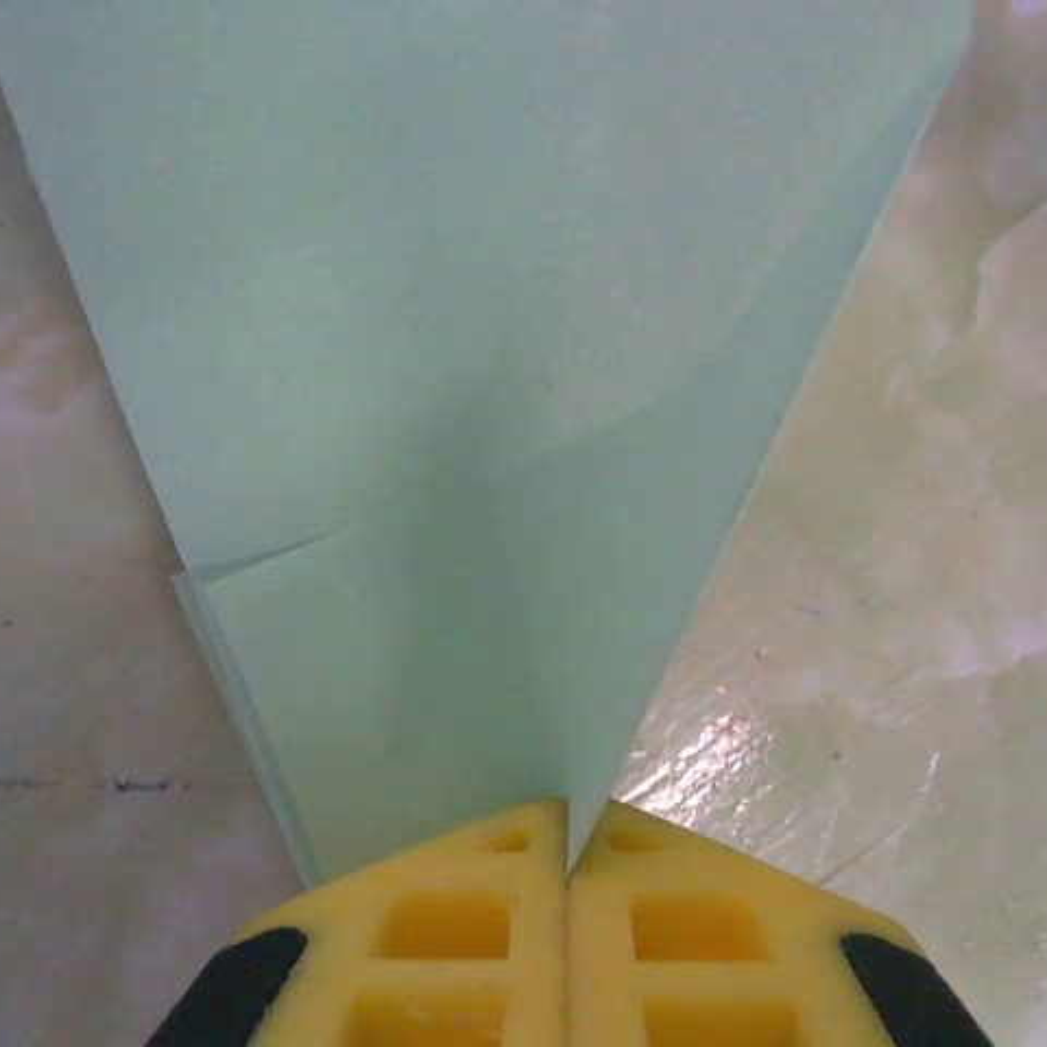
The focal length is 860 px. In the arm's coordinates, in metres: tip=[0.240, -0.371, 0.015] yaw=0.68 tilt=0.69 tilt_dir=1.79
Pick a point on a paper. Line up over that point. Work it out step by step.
Paper: at (459, 289)
Going straight down, the gripper lands at: (562, 787)
Offset right in the picture ≈ -0.014 m
Offset up in the picture ≈ 0.055 m
Picture right, in the arm's axes = (cos(yaw), sin(yaw)) = (cos(0.68), sin(0.68)) = (0.778, 0.629)
Picture up, in the arm's axes = (-sin(yaw), cos(yaw)) = (-0.629, 0.778)
Move = offset right × picture right + offset up × picture up = -0.014 × (0.778, 0.629) + 0.055 × (-0.629, 0.778) = (-0.045, 0.034) m
Target = tip + move = (0.240, -0.371) + (-0.045, 0.034) = (0.195, -0.337) m
Distance to move = √((-0.045)² + 0.034²) = 0.056 m
Lined up before the move (within 0.02 m)? 0.056 ≥ 0.02, so no
